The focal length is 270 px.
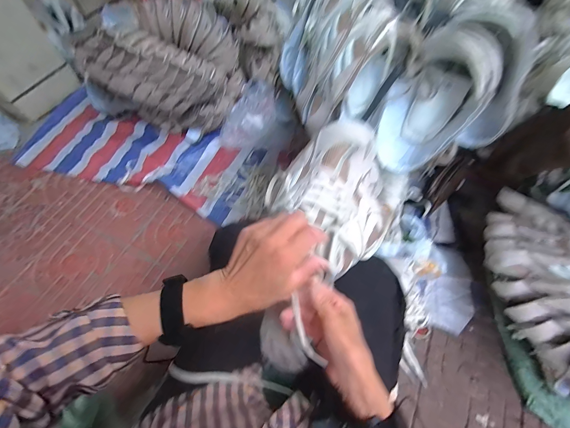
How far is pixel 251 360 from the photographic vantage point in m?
0.423

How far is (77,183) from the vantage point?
1.045 metres

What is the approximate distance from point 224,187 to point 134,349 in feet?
2.684

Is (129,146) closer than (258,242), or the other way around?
(258,242)

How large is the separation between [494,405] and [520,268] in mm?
368

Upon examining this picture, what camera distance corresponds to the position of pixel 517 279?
26.80 inches

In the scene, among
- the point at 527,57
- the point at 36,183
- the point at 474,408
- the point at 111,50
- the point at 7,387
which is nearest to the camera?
the point at 7,387

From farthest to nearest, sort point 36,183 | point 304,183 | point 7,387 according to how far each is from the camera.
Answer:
point 36,183 → point 304,183 → point 7,387

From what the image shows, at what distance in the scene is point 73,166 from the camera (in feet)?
3.547

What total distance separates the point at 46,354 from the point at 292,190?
31.4 cm

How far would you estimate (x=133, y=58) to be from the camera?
894mm

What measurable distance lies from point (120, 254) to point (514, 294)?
1.153 meters

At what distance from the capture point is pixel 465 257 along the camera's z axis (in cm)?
90.4

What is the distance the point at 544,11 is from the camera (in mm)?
1046

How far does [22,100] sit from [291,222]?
4.677 feet

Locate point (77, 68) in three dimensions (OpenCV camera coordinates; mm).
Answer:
(-920, -646, 1192)

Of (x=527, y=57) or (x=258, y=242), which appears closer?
(x=258, y=242)

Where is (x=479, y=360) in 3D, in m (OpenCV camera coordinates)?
(0.546, 0.410, 0.778)

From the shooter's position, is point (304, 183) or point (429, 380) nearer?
point (304, 183)

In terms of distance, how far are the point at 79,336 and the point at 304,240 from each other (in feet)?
0.720

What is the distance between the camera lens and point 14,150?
1.067 meters

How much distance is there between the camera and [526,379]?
72.7cm

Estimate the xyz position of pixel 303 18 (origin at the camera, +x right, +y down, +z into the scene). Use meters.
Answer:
(0.037, -0.390, 0.541)
